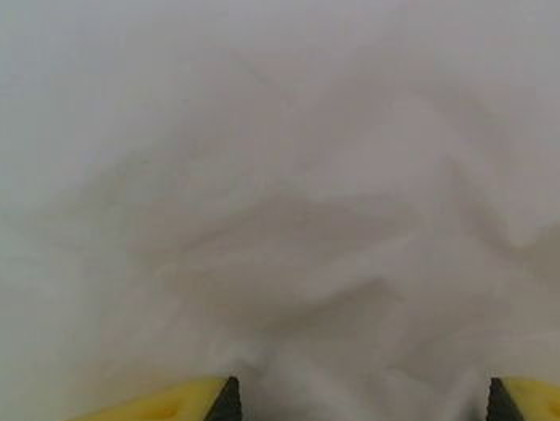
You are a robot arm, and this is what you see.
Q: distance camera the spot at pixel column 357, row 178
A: 91 millimeters
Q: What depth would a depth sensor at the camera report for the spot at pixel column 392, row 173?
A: 90 millimeters
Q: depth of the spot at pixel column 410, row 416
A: 96 millimeters
